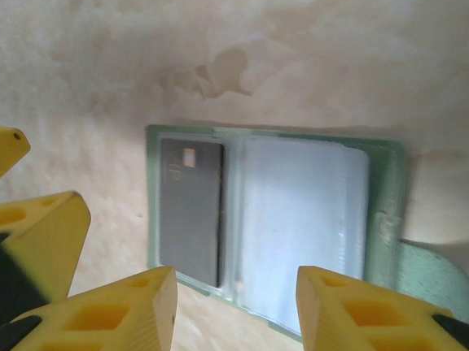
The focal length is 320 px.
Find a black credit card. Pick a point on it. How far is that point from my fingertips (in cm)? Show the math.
Where the fingertips would meet: pixel (236, 281), depth ≈ 9.3 cm
Black credit card: pixel (191, 165), depth ≈ 19.7 cm
Ahead = object depth − fingertip depth = 19.7 − 9.3 = 10.4 cm
Right of the fingertips ≈ -2.7 cm
Down from the fingertips ≈ -3.3 cm
Total distance = √(ahead² + right² + down²) = √(10.4² + (-2.7)² + (-3.3)²) = 11.2 cm
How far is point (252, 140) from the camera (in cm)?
17.3
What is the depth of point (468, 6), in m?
0.110
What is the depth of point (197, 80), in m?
0.196
